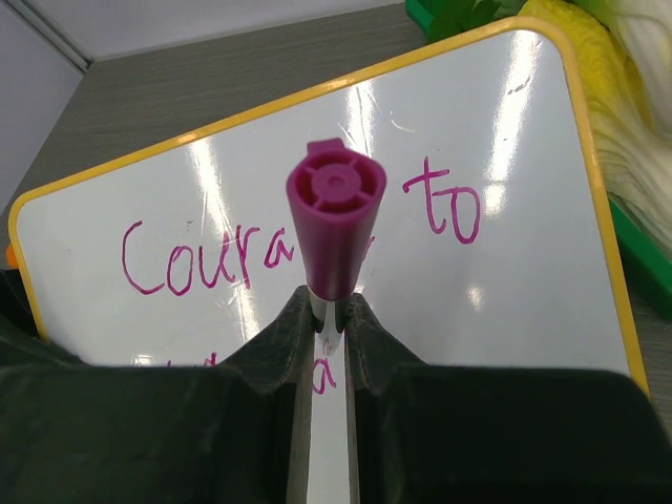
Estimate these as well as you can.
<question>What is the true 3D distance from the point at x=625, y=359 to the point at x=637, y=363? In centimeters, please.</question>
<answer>0.6 centimeters</answer>
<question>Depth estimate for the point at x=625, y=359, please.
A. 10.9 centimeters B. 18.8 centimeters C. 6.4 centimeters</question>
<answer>B.</answer>
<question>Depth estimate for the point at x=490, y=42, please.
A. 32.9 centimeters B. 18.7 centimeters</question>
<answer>B.</answer>
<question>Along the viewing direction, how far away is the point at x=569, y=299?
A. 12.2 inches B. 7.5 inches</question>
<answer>B.</answer>
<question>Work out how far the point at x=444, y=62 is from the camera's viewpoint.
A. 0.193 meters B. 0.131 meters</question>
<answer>A.</answer>
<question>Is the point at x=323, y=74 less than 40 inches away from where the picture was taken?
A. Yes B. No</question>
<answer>A.</answer>
